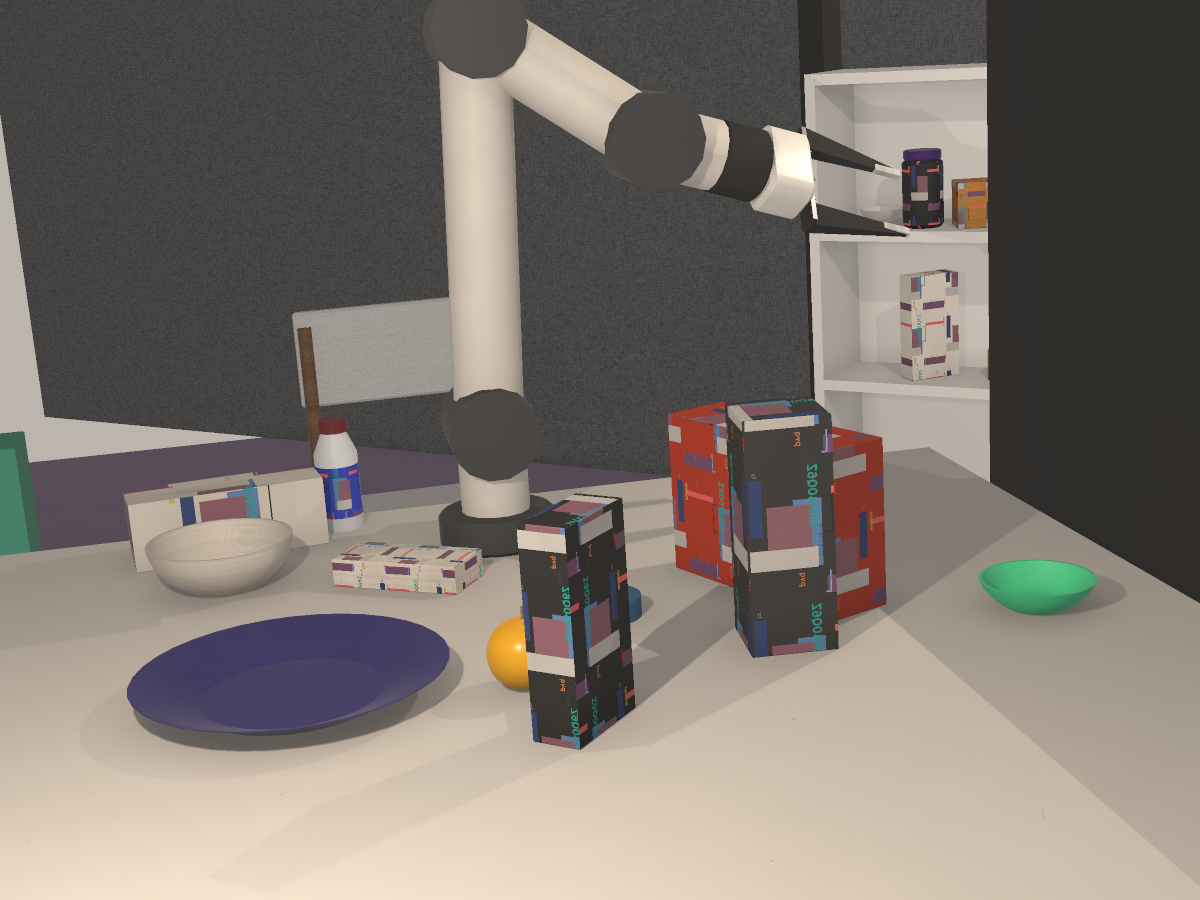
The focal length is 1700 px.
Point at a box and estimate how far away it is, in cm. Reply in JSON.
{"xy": [782, 525], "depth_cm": 136.8}
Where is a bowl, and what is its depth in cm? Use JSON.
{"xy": [1037, 585], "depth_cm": 149.7}
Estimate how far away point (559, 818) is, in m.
1.134
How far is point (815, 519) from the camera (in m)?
1.370
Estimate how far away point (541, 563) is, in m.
1.214
